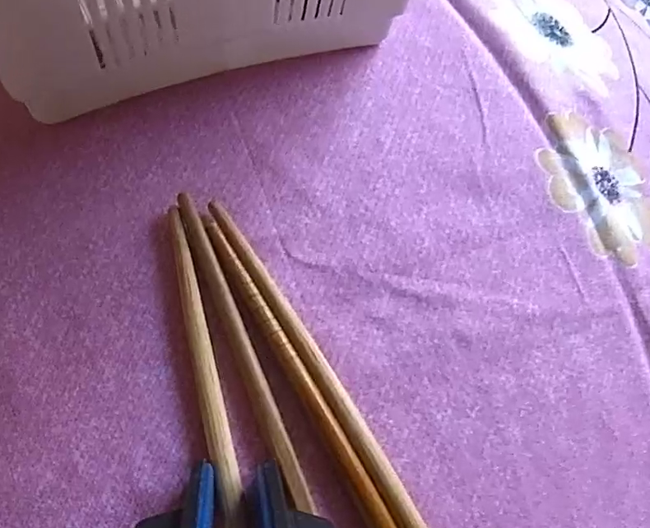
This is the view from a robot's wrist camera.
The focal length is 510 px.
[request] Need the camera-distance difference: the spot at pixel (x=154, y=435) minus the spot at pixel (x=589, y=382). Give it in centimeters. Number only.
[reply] -2.8
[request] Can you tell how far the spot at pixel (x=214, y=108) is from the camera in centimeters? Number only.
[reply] 15.6
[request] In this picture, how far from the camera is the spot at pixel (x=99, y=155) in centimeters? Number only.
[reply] 14.4
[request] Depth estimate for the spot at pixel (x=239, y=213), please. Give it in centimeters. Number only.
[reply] 14.4
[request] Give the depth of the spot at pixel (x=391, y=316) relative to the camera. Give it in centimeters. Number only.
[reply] 14.1
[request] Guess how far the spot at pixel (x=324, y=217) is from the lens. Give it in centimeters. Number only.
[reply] 14.9
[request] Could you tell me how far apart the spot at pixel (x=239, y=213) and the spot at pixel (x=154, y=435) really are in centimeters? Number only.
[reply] 6.7
